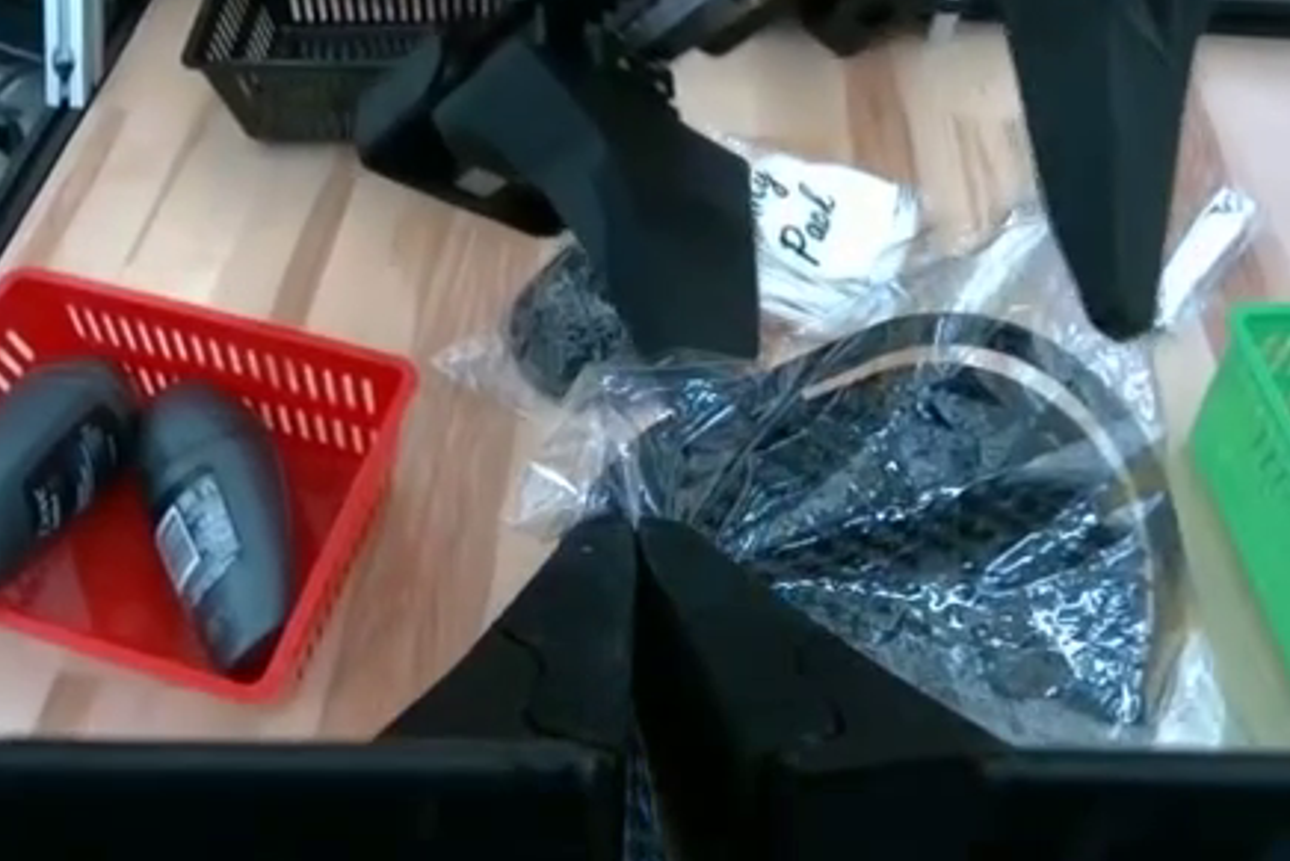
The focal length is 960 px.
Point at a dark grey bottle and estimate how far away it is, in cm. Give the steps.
Pixel: (205, 442)
Endpoints: (156, 542), (286, 513)
Apparent size = sqrt((286 - 156)^2 + (542 - 513)^2) = 133 px
Physical size: about 4.0 cm
Distance = focal length * physical size / apparent size = 960 * 4.0 / 133 = 28.9 cm
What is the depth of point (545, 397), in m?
0.360
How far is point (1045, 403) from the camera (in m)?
0.122
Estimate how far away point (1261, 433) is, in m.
0.297
